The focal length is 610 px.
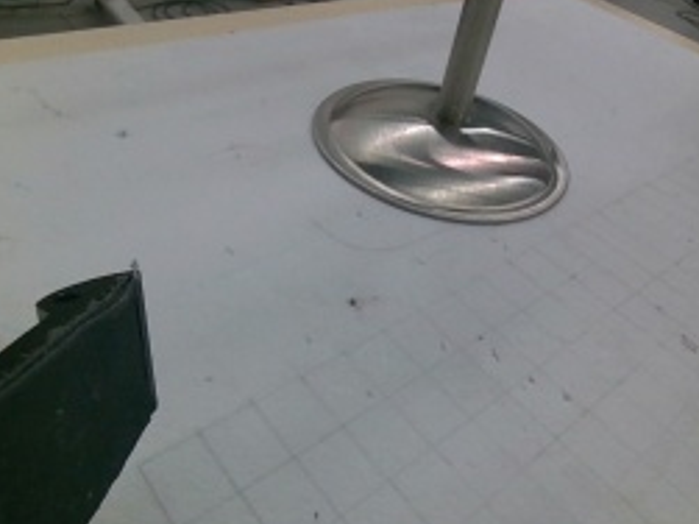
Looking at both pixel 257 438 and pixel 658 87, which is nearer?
pixel 257 438

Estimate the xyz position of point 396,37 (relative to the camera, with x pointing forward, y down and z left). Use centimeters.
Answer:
(46.4, -17.2, -3.7)

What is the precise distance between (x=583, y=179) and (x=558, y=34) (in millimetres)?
242

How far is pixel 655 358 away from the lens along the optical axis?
0.246 m

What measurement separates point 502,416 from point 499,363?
0.025 meters

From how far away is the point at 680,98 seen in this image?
462 millimetres

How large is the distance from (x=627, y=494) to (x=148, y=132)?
27.2cm

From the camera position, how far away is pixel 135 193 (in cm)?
27.9

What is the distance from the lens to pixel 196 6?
2.035 metres

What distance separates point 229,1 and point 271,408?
7.080 feet

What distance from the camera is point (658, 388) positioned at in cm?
23.4

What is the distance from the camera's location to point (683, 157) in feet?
1.271

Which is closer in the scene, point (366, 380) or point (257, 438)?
point (257, 438)

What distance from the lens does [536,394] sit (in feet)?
0.734

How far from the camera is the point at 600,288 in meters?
0.275

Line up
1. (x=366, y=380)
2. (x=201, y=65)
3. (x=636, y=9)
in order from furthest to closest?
(x=636, y=9)
(x=201, y=65)
(x=366, y=380)

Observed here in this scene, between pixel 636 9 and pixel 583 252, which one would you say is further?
pixel 636 9

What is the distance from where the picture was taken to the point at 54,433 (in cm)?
6.7

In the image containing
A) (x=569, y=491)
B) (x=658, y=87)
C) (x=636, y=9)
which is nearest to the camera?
(x=569, y=491)

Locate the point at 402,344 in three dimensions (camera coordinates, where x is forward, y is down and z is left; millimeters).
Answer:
(233, 32, -21)

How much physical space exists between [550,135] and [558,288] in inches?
5.91

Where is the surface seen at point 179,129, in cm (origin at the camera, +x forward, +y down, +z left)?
(32.3, -7.0, 8.9)

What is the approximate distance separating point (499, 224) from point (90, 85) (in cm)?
23.8
